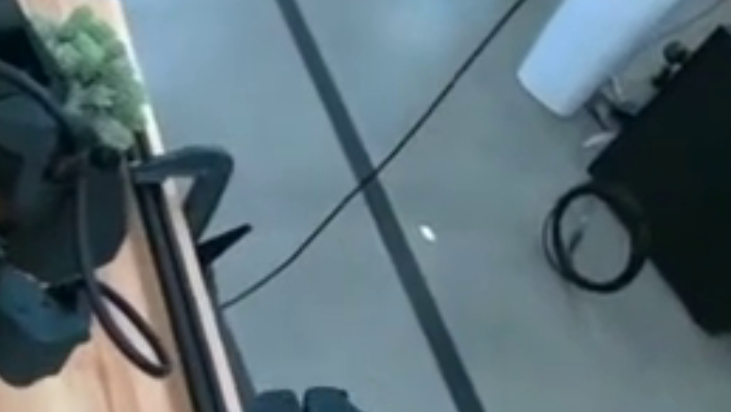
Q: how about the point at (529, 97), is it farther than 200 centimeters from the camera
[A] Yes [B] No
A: A
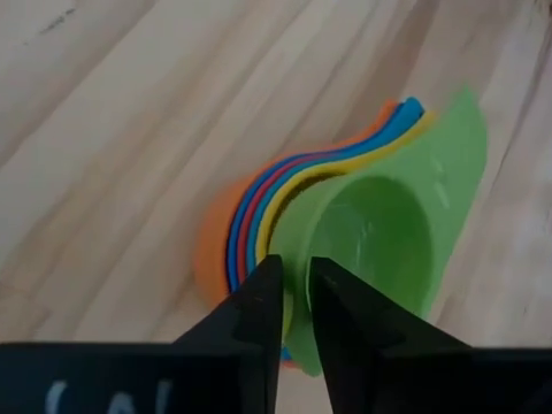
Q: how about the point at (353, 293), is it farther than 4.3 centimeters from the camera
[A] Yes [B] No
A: A
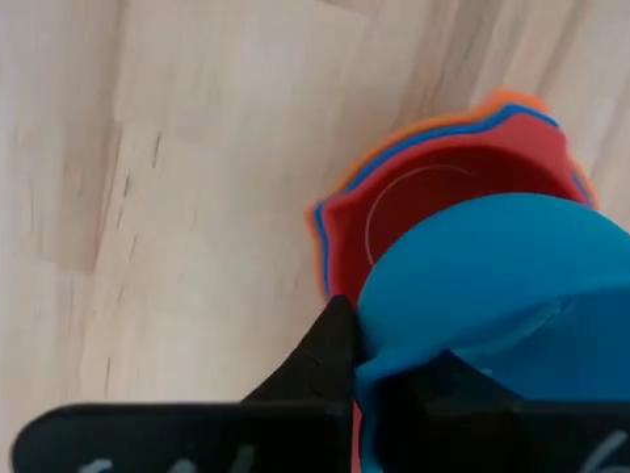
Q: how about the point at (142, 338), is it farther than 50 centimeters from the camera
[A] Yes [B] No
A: B
